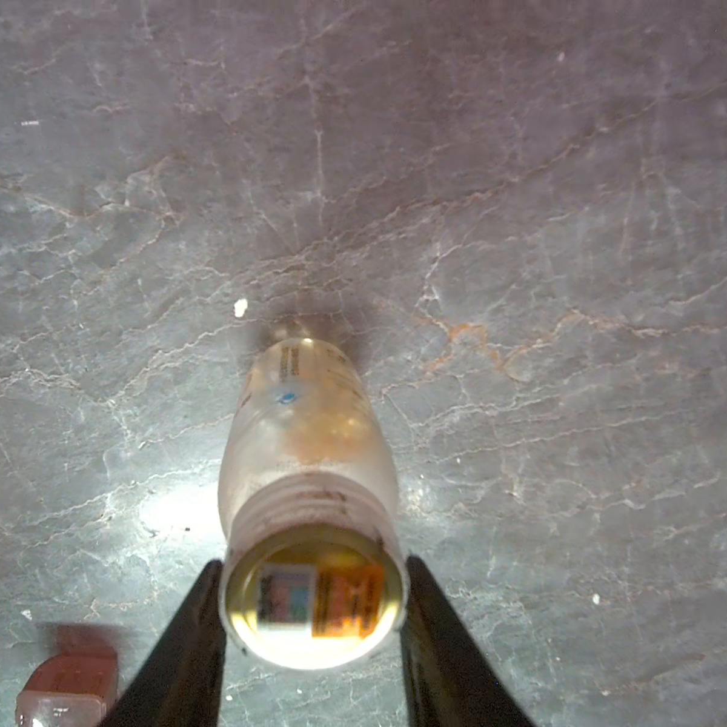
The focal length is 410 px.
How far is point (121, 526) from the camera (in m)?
0.195
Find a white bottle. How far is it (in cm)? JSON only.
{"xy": [308, 491], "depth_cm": 8.3}
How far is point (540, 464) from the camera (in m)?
0.196
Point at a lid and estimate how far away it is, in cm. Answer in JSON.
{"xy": [315, 584], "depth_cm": 7.7}
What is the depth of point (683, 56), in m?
0.154
